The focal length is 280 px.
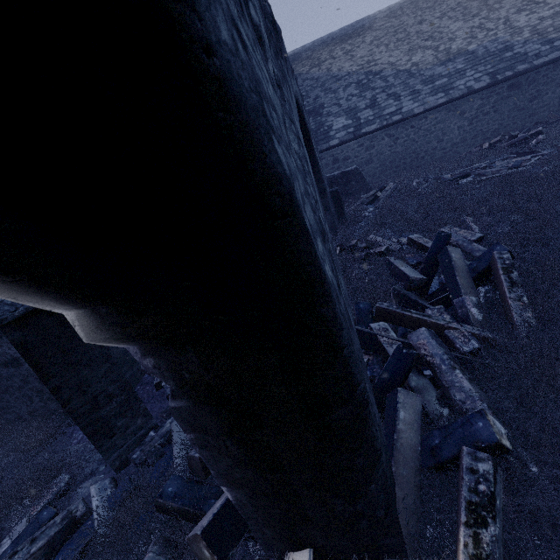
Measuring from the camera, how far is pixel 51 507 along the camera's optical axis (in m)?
2.94

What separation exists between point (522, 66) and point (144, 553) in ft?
63.2

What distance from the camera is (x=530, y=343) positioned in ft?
8.04

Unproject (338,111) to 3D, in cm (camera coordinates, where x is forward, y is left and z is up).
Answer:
(1462, -304, 879)

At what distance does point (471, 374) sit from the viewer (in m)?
2.46

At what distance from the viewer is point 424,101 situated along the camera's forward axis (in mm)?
13203

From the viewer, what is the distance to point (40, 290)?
77 centimetres

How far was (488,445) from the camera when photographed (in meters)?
1.76

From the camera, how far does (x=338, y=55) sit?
16375 mm

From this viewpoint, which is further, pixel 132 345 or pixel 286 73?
pixel 286 73

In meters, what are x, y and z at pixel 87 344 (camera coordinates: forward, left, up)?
(3.04, 2.10, -0.70)

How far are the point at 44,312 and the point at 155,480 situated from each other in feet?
6.57

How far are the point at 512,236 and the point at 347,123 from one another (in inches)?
468

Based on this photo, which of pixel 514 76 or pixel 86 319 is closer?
pixel 86 319

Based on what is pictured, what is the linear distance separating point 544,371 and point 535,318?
33.7 inches

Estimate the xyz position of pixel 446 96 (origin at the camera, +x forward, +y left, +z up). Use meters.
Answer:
(12.91, -7.69, 8.45)

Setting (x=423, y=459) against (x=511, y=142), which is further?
(x=511, y=142)

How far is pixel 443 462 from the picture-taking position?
189 cm

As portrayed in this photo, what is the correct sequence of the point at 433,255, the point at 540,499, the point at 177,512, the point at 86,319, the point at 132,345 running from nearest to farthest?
the point at 86,319, the point at 132,345, the point at 540,499, the point at 177,512, the point at 433,255

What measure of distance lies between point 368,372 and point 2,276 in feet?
9.58

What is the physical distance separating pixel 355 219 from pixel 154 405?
7.87 metres

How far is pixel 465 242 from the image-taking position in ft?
14.8

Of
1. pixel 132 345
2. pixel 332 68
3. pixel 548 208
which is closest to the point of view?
pixel 132 345
